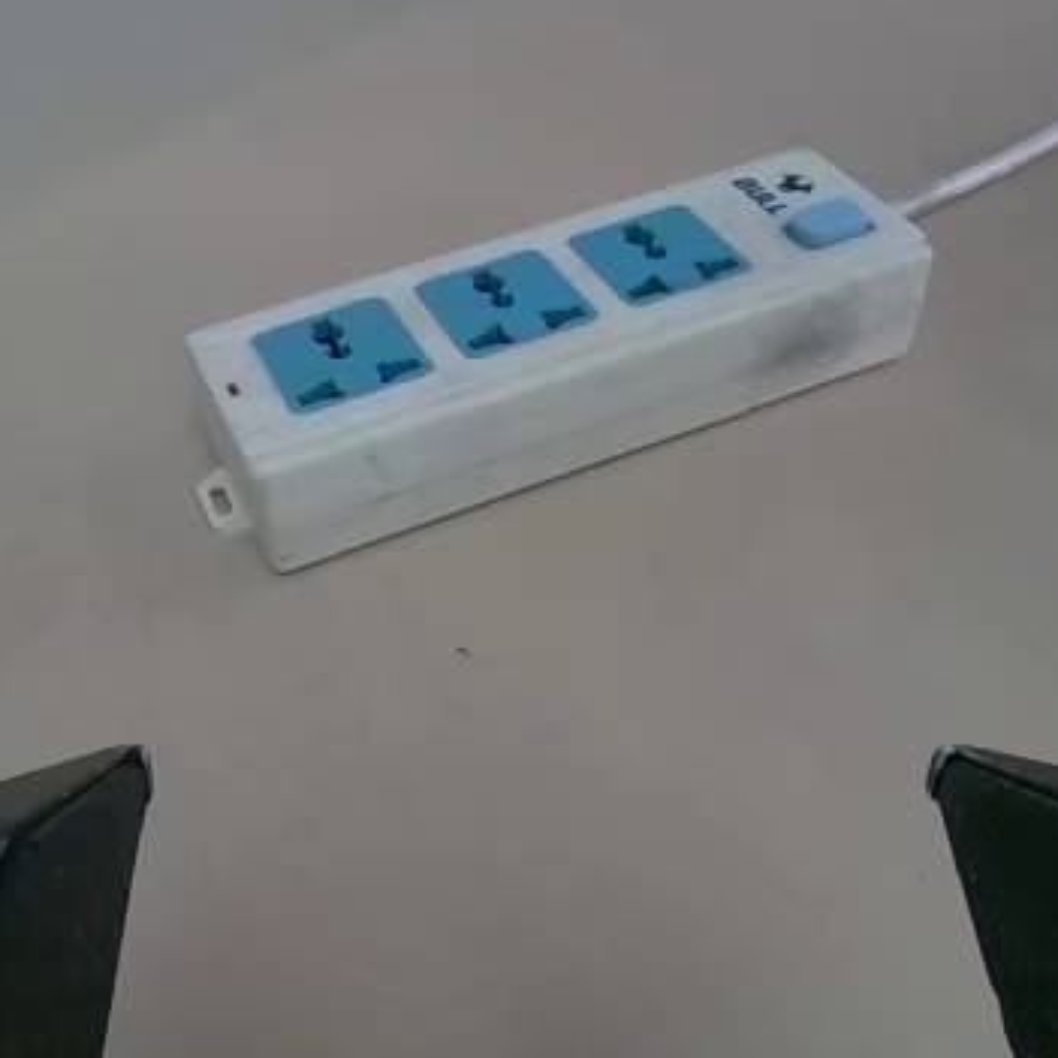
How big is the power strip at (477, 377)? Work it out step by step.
Real size ≈ 17.1 cm
Edges: (223, 457), (922, 239)
Size in the image = √((922 - 223)² + (457 - 239)²) = 732 px
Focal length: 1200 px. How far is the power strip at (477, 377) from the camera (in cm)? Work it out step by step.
Depth = focal length · real size / size in the image = 1200 · 17.1 / 732 = 28.0 cm
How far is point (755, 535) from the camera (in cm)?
27.2
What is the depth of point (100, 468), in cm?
30.2
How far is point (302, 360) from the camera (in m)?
0.266
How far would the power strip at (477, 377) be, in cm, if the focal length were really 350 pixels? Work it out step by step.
Depth = focal length · real size / size in the image = 350 · 17.1 / 732 = 8.2 cm
